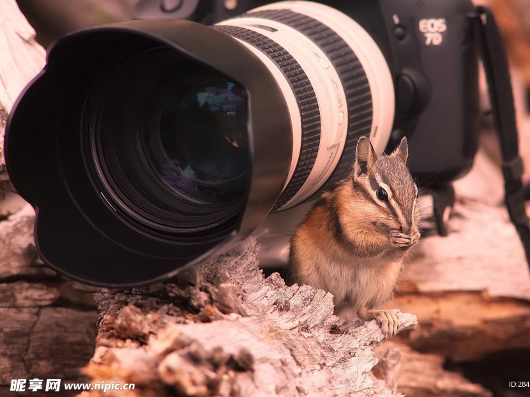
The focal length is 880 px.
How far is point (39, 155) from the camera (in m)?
0.344
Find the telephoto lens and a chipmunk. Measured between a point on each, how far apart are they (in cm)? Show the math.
Telephoto lens: pixel (190, 134), depth ≈ 35.8 cm
Chipmunk: pixel (361, 234), depth ≈ 37.1 cm
Difference in the image plane ≈ 8.2 cm
Depth difference = 37.1 - 35.8 = 1.3 cm
Total distance = √(difference in the image plane² + depth difference²) = √(8.2² + 1.3²) = 8.3 cm
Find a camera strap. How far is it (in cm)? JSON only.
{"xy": [516, 202], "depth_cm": 45.6}
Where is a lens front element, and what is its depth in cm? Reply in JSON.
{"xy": [169, 143], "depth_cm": 35.9}
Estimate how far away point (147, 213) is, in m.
0.351
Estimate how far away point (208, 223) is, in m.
0.338
